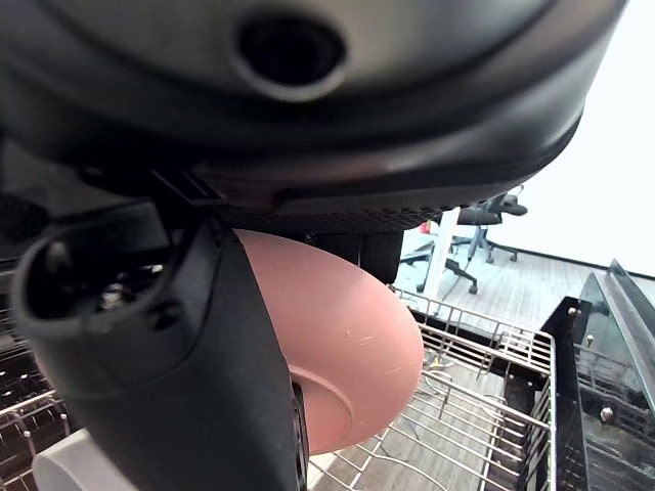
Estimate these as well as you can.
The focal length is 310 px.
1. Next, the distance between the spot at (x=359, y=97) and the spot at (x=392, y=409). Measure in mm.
117mm
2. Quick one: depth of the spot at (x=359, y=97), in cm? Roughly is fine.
5cm
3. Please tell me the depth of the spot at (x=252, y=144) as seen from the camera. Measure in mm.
52mm
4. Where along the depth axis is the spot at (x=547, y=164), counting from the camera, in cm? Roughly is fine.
6cm
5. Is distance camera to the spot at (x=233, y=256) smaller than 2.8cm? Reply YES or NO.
NO
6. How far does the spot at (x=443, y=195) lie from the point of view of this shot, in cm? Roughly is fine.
7cm
